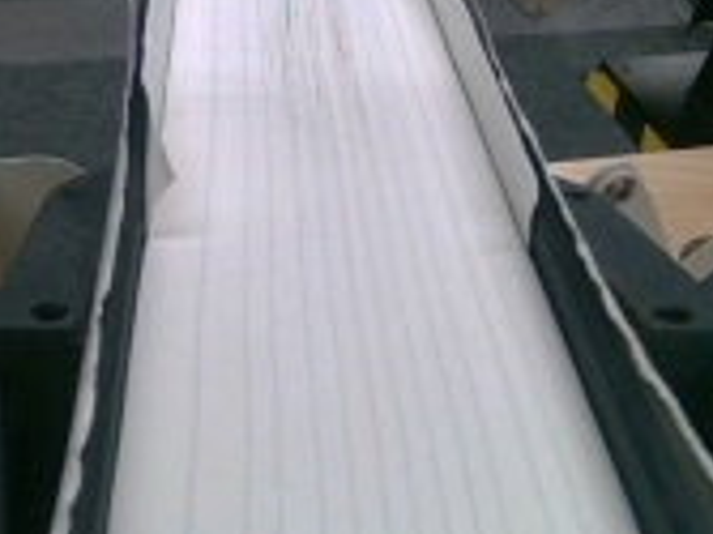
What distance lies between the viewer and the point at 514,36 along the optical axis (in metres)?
1.677

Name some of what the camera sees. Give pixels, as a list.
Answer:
- book [339,318]

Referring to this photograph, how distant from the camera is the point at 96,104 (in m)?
1.425

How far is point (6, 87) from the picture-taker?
4.667 ft

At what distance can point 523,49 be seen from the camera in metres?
1.660

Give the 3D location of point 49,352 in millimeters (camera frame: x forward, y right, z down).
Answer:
(71, -24, 7)

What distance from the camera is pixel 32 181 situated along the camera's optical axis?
17.9 cm

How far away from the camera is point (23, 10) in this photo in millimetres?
1569

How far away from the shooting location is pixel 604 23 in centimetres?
175.4

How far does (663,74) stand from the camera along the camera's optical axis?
159.3cm
